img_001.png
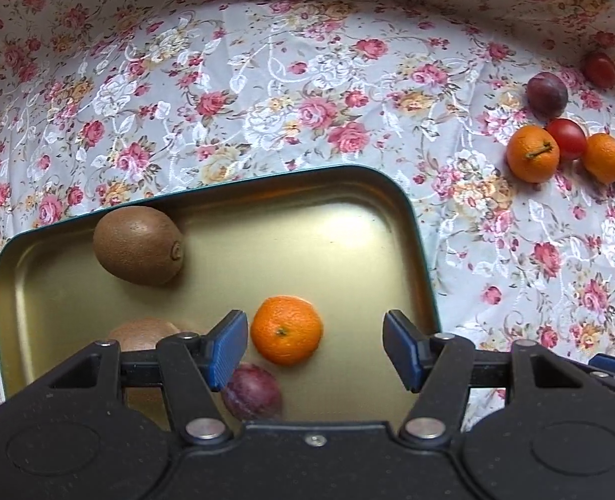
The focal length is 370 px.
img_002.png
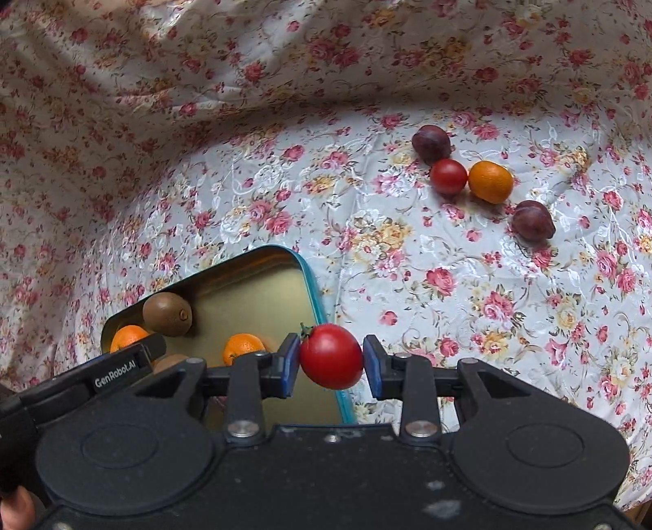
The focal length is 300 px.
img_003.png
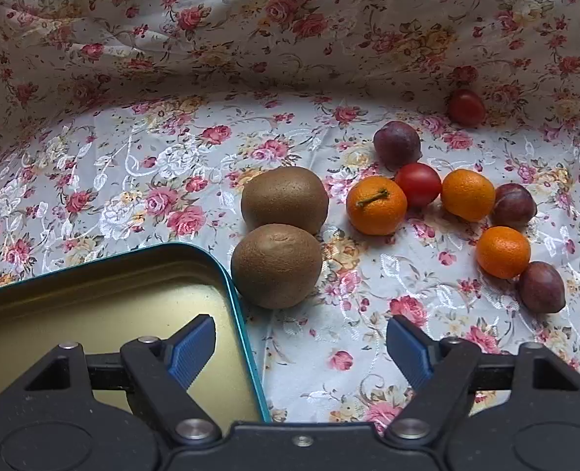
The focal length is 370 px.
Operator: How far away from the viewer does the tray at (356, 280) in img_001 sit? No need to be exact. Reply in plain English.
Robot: The photo places the tray at (356, 280) in img_001 at a depth of 239mm.
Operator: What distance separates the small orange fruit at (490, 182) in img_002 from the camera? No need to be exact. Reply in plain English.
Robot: The small orange fruit at (490, 182) in img_002 lies at roughly 236mm from the camera.
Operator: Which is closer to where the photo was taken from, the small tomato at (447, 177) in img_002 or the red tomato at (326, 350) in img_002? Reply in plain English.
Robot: Between the small tomato at (447, 177) in img_002 and the red tomato at (326, 350) in img_002, the lens is nearest to the red tomato.
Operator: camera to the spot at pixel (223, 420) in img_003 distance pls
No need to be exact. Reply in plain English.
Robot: From where the picture was taken, the spot at pixel (223, 420) in img_003 is about 202mm away.
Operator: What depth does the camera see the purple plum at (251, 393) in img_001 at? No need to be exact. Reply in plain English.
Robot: Relative to the camera, the purple plum at (251, 393) in img_001 sits at a depth of 200mm.
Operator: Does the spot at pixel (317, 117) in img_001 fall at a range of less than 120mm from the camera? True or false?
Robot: false
